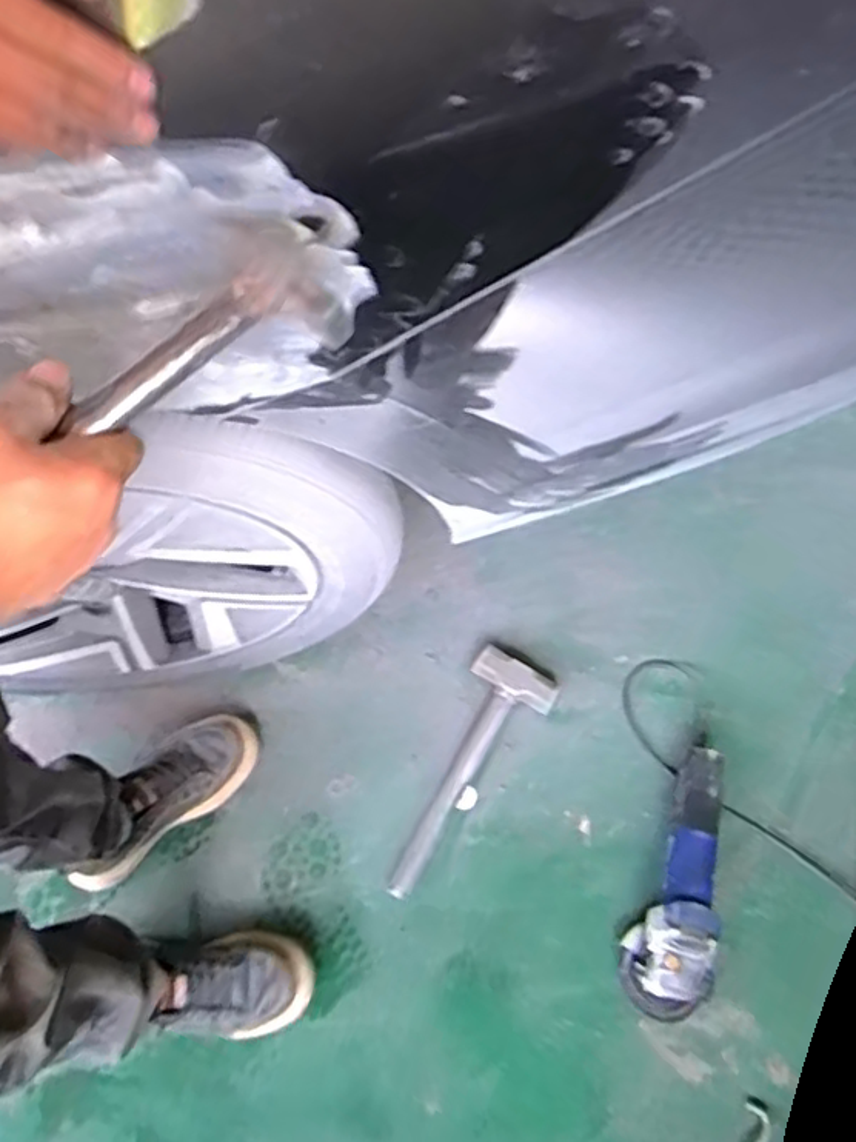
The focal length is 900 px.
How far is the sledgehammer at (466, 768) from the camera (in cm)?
106.8
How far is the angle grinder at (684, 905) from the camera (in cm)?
100.7
